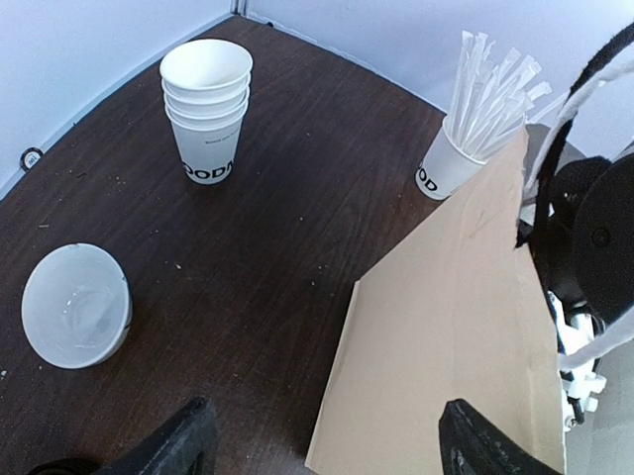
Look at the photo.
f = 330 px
(1) In which direction and by how much should the end effector translate sideways to align with the white bowl seen at (75, 299)?
A. right: 259 mm
B. left: 259 mm
Solution: B. left: 259 mm
(2) Estimate how far from the lens the white bowl seen at (75, 299) is.
A. 166 mm
B. 449 mm
C. 273 mm
Solution: C. 273 mm
(3) Relative to my fingertips, how far to the side is the brown cardboard cup carrier seen at (459, 292)?
A. right: 71 mm
B. left: 71 mm
Solution: A. right: 71 mm
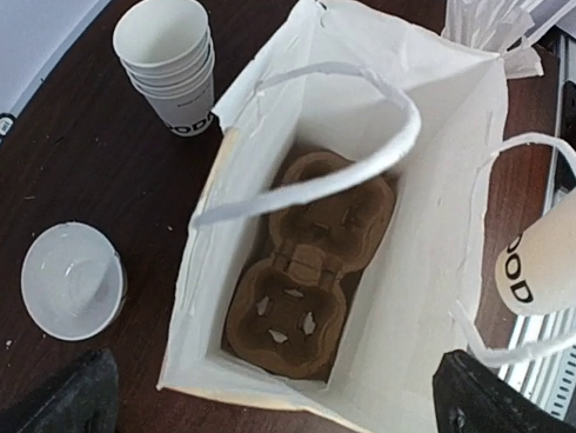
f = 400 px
(4) In which direction and by how much should the end effector translate sideways to align with the cup seen at (553, 267)?
A. left: 176 mm
B. right: 176 mm
Solution: B. right: 176 mm
(5) Estimate how far from the lens the cup seen at (553, 267) is.
A. 115 mm
B. 628 mm
C. 357 mm
D. 203 mm
Solution: D. 203 mm
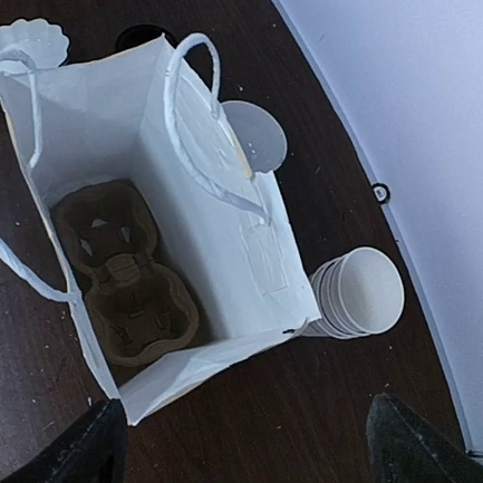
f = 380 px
(6) In which direction and by how much should the end effector translate sideways to align with the bag seen at (133, 116)?
A. right: 95 mm
B. left: 95 mm
Solution: B. left: 95 mm
(7) Estimate how far from the lens the bag seen at (133, 116) is.
A. 306 mm
B. 196 mm
Solution: A. 306 mm
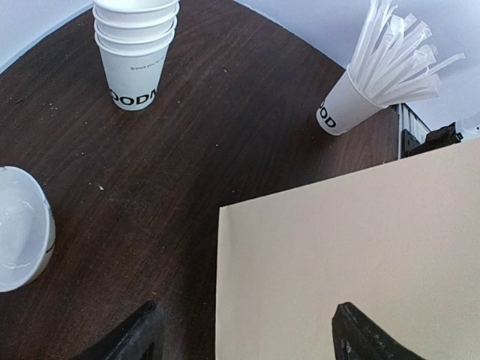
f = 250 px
(8) In which direction and by how much should the end effector translate sideways to align with the cup seen at (346, 108)?
A. left: 148 mm
B. right: 148 mm
Solution: B. right: 148 mm
(9) Estimate how far from the lens the cup seen at (346, 108) is.
A. 534 mm
B. 353 mm
Solution: B. 353 mm
